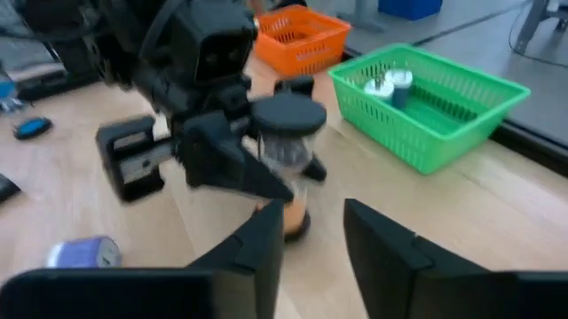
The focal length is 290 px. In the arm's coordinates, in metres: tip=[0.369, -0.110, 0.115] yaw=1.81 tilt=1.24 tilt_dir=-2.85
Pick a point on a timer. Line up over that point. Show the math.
Timer: at (288, 151)
Where the gripper would land: below the image
Gap right in the image ≈ -0.012 m
Gap up in the image ≈ 0.069 m
Image right, in the arm's axes = (cos(yaw), sin(yaw)) = (cos(1.81), sin(1.81)) = (-0.237, 0.972)
Image up, in the arm's axes = (-sin(yaw), cos(yaw)) = (-0.972, -0.237)
Move = gap right · image right + gap up · image up = -0.012 · (-0.237, 0.972) + 0.069 · (-0.972, -0.237) = (-0.064, -0.028) m
Goal = tip + move = (0.369, -0.110) + (-0.064, -0.028) = (0.305, -0.138) m
Distance to move = √((-0.064)² + (-0.028)²) = 0.070 m
Already lined up (within 0.02 m)? 0.070 ≥ 0.02, so no
